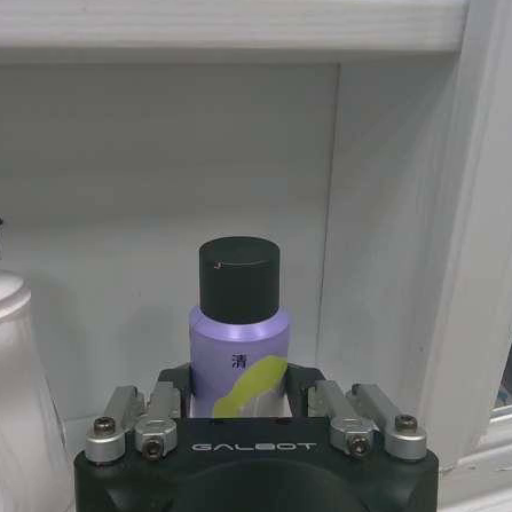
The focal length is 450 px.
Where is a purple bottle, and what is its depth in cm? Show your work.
Pixel: (238, 323)
Edge pixels: (190, 327), (289, 327)
Size in pixels = 289 - 190 = 99 px
Actual size: about 4.1 cm
Distance from the camera = focal length * actual size / size in pixels = 450 * 4.1 / 99 = 18.6 cm
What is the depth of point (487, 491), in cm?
24.5
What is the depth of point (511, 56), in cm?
15.2
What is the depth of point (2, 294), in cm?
17.2
